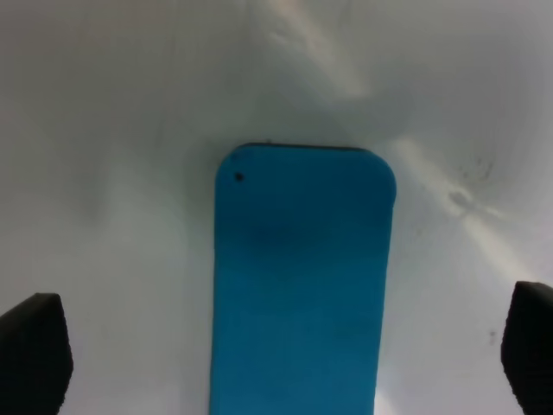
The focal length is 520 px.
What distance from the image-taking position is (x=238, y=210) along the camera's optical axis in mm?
151

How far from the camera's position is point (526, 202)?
15.1 centimetres

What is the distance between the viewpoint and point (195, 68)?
0.15 m

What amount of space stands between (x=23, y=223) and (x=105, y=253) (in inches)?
0.97

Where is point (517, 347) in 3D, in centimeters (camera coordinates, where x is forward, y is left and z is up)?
(11.8, -5.4, -3.0)

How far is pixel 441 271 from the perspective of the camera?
0.16 metres

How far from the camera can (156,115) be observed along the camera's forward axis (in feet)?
0.49

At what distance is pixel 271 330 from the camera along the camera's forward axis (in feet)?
0.51

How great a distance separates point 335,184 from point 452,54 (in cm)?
4.8

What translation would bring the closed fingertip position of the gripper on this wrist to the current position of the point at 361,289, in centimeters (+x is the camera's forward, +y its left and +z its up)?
(3.6, -2.1, 0.7)

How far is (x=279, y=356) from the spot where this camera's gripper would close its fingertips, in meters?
0.04

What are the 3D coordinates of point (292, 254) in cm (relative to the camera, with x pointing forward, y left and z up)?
(15.3, -0.5, -1.3)

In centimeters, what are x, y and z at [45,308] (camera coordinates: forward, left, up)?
(10.7, 4.7, -2.0)

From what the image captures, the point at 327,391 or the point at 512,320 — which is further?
the point at 327,391

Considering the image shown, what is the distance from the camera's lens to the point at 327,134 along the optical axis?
0.15 meters

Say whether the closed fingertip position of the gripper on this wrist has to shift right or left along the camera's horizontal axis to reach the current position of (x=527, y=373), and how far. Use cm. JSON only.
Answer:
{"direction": "right", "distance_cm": 5.0}

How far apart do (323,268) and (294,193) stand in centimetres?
2.4

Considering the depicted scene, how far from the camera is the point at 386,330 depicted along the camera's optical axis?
0.16 meters

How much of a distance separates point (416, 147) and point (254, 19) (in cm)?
5.8

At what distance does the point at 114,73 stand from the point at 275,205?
0.06 metres

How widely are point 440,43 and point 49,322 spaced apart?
0.393 ft

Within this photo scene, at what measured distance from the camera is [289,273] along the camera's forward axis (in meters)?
0.15

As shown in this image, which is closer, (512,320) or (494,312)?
(512,320)
